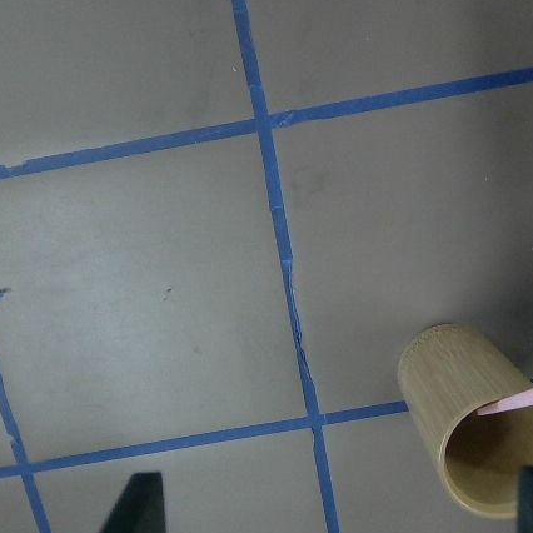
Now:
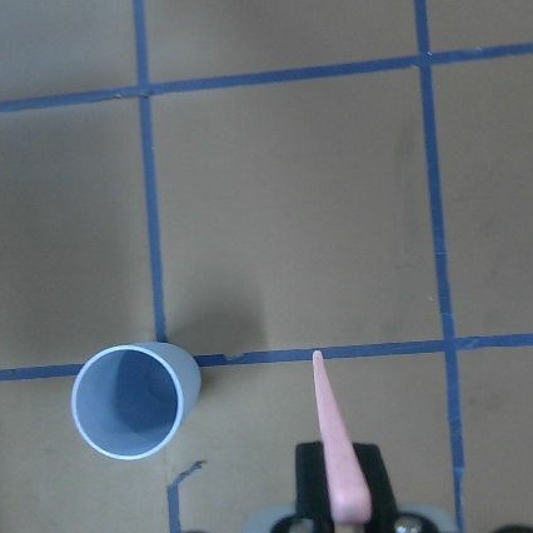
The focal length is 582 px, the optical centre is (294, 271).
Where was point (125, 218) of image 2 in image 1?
out of view
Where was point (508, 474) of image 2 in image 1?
[340, 261]
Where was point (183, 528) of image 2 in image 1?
[0, 362]
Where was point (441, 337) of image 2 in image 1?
[251, 115]
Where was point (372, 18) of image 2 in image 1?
out of view
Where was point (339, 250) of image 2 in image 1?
[118, 19]
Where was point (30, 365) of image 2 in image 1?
out of view
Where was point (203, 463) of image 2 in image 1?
[6, 290]
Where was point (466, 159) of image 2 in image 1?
out of view
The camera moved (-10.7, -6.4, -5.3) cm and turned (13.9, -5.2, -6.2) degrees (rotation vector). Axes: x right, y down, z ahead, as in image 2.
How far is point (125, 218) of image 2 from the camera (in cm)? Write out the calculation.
Match in image 1: out of view, so can't triangulate
Estimated depth: about 50.9 cm
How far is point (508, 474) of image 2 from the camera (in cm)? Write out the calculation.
Match in image 1: (340, 261)
Lens distortion: small
Corrected for the turn = (340, 261) rotated by (-13.9, 5.2, 6.2) degrees = (389, 413)
Disparity in x = 389 - 508 = -119 px
Pixels from centre = 389 - 294 = 95 px
Depth = (focal length * move right - pixels from centre * move ahead) / disparity = (582 * (-10.7) - 95 * (-5.3)) / (-119) = (-6227.4 - (-503.5)) / (-119) = -5723.9 / (-119) = 48.1 cm
